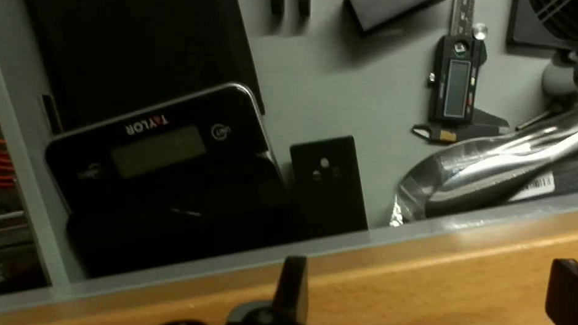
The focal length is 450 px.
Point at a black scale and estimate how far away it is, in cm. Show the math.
Pixel: (165, 172)
Opposite edges: (69, 220), (270, 158)
Span in the image = √((270 − 69)² + (220 − 158)²) = 210 px
Real span ≈ 14.7 cm
Distance from the camera = focal length × real span / span in the image = 450 × 14.7 / 210 = 31.5 cm
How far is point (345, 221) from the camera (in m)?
0.323
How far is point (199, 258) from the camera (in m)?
0.328
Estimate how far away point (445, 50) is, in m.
0.324
